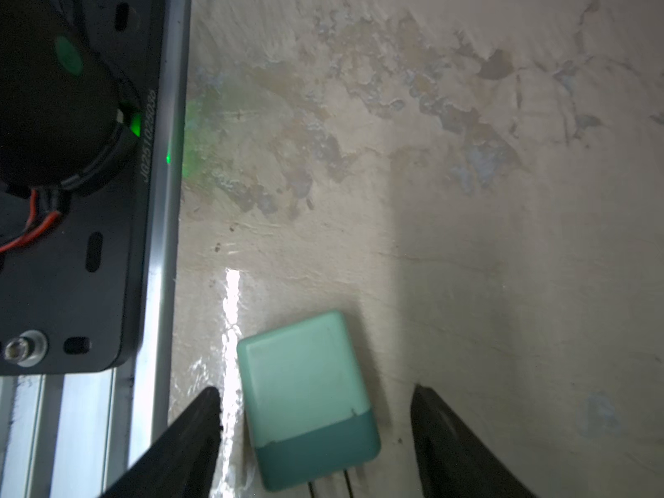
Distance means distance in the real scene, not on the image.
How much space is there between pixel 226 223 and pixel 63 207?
0.219 feet

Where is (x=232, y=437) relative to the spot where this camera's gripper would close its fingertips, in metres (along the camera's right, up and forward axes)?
(-0.037, -0.022, 0.017)

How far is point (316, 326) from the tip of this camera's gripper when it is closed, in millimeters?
25

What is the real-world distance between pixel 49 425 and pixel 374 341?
0.139m

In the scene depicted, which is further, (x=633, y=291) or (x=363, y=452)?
(x=633, y=291)

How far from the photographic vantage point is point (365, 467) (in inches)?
4.45

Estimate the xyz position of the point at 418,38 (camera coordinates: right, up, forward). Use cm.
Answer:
(4.6, 10.4, 14.9)

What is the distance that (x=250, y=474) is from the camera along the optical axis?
0.363 feet

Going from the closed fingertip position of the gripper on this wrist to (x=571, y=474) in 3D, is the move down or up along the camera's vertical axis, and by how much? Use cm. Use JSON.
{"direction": "down", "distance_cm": 3.2}

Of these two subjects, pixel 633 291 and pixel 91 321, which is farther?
pixel 633 291

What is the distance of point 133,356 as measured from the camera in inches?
4.59

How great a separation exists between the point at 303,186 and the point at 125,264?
0.083m

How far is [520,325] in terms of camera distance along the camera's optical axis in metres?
0.125

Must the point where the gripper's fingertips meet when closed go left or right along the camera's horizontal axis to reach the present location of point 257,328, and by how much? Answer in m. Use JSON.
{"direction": "left", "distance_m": 0.028}

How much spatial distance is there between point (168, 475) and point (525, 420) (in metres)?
0.129

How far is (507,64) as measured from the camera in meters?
0.148

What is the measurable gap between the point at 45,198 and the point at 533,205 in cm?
21.4

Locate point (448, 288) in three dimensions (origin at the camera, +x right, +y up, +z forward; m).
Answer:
(0.051, -0.016, 0.126)

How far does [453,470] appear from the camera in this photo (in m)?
0.073

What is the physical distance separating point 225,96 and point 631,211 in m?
0.200

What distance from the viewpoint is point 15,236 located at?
10.5 cm

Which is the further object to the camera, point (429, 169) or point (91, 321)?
point (429, 169)

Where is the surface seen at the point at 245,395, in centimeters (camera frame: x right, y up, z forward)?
(-2.9, -4.6, 9.3)

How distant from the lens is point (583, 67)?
14.9 centimetres

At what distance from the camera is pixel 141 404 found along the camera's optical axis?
11.3 cm
